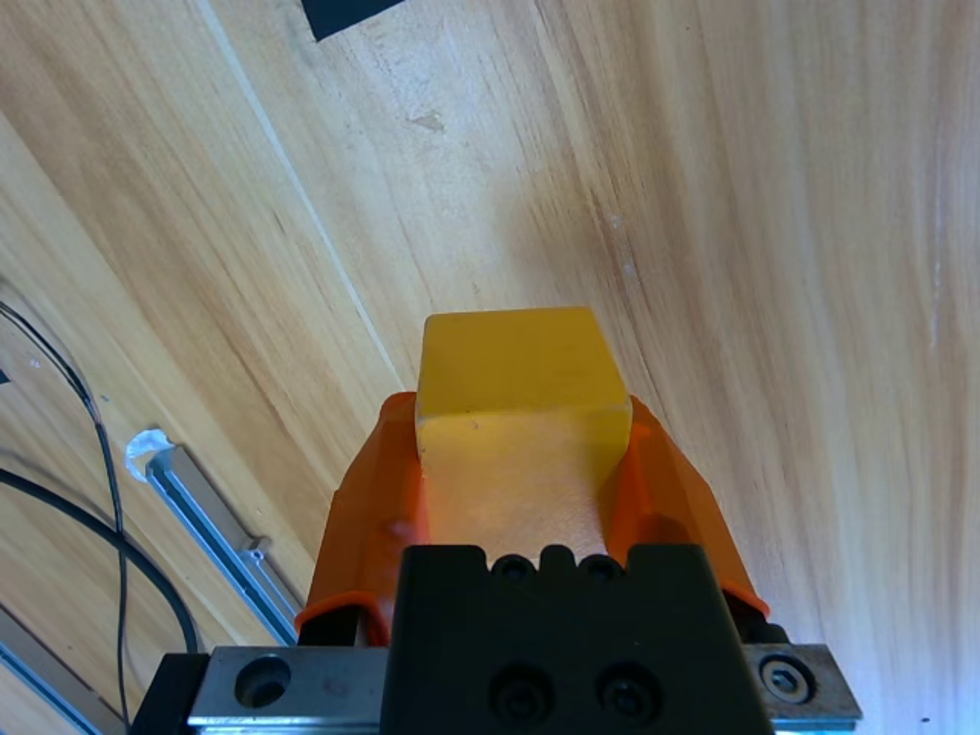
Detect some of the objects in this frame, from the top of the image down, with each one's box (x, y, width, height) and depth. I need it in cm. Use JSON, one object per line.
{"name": "metal rail", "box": [145, 446, 155, 199], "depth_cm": 29.7}
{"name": "metal rail", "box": [0, 606, 126, 129], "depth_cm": 36.9}

